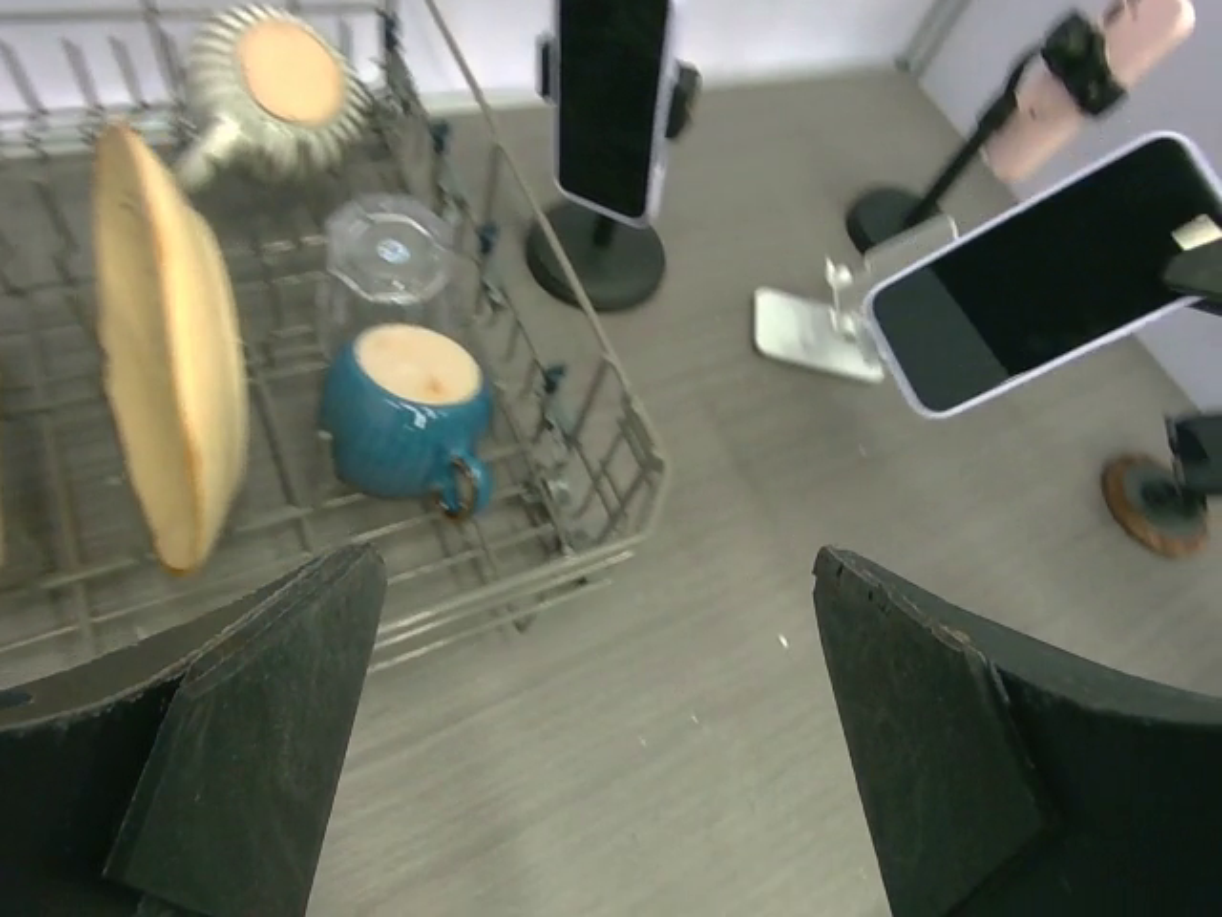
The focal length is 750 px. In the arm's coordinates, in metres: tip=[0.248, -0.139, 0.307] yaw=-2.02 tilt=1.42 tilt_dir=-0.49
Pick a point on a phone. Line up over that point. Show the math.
Phone: at (1051, 277)
Going straight down, the gripper lands at: (476, 774)
Offset right in the picture ≈ 0.228 m
Offset up in the picture ≈ 0.185 m
Picture right, in the arm's axes = (cos(yaw), sin(yaw)) = (cos(-2.02), sin(-2.02)) = (-0.434, -0.901)
Picture up, in the arm's axes = (-sin(yaw), cos(yaw)) = (0.901, -0.434)
Move = offset right × picture right + offset up × picture up = 0.228 × (-0.434, -0.901) + 0.185 × (0.901, -0.434) = (0.068, -0.286) m
Goal = tip + move = (0.248, -0.139) + (0.068, -0.286) = (0.316, -0.425) m
Length of the move = √(0.068² + (-0.286)²) = 0.294 m
Lined up to begin with (within 0.02 m)? 0.294 ≥ 0.02, so no
